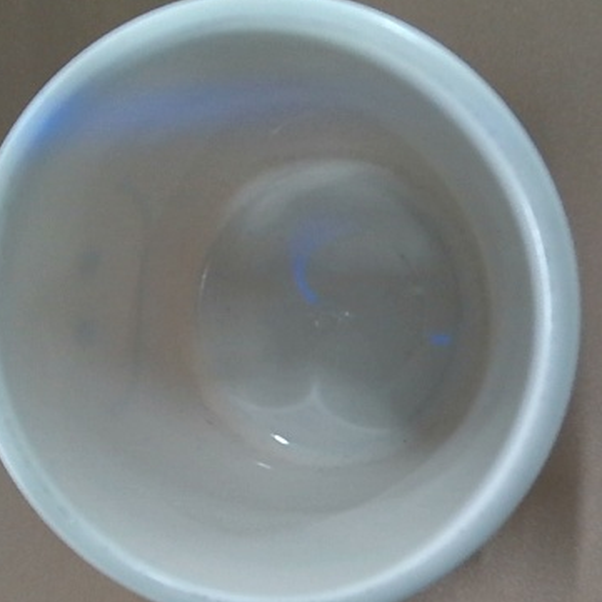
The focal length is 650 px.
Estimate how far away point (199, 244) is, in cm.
17.9
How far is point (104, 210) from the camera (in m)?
0.13
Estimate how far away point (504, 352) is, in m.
0.12
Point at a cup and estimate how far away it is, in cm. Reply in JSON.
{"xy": [272, 279], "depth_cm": 18.1}
